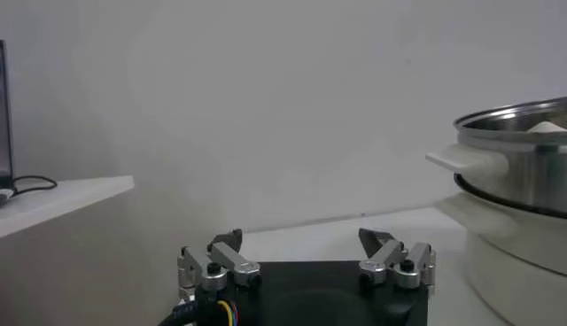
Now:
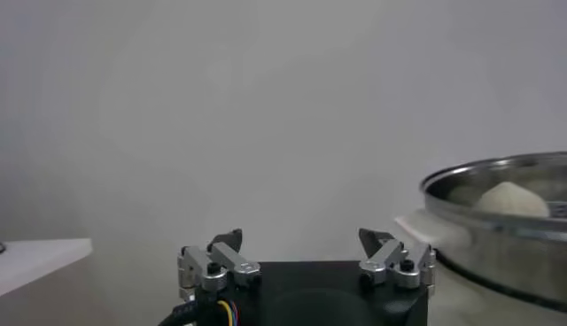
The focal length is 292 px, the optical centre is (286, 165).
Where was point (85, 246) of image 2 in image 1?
[128, 182]
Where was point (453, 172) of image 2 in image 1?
[490, 114]
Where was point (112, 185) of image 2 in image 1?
[145, 136]
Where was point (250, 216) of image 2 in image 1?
[276, 167]
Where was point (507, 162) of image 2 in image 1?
[549, 105]
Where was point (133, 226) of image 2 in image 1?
[165, 175]
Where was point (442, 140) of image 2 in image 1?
[476, 91]
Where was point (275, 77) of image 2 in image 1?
[303, 25]
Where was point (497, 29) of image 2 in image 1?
out of view
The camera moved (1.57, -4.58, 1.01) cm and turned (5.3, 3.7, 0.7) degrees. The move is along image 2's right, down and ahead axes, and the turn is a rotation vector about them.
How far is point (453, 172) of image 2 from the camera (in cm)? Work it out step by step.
Match in image 1: (490, 114)
Lens distortion: small
With the camera's turn undone = (490, 114) rotated by (-5.3, -3.7, -0.7) degrees = (461, 141)
Disparity in y = 141 − 172 = -31 px
Pixels from centre = 141 − 165 = -24 px
Depth = (focal length × move down − pixels from centre × move ahead) / disparity = (292 × (-4.58) − (-24) × 1.01) / (-31) = (-1337.36 − (-24.24)) / (-31) = -1313.12 / (-31) = 42.4 cm
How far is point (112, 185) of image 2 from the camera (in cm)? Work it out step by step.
Match in image 1: (145, 136)
Lens distortion: small
With the camera's turn undone = (145, 136) rotated by (-5.3, -3.7, -0.7) degrees = (122, 164)
Disparity in y = 164 − 185 = -21 px
Pixels from centre = 164 − 165 = -1 px
Depth = (focal length × move down − pixels from centre × move ahead) / disparity = (292 × (-4.58) − (-1) × 1.01) / (-21) = (-1337.36 − (-1.01)) / (-21) = -1336.35 / (-21) = 63.6 cm
